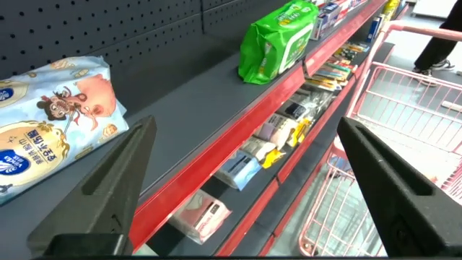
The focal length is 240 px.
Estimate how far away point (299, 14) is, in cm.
47.0
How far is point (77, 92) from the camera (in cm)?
28.7
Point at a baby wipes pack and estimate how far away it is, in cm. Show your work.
Pixel: (50, 130)
Edge pixels: (30, 71), (66, 165)
Size in the image = √((66 - 30)² + (165 - 71)²) = 101 px
Actual size ≈ 12.3 cm
Distance = focal length · actual size / size in the image = 240 · 12.3 / 101 = 29.2 cm
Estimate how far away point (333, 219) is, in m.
1.23
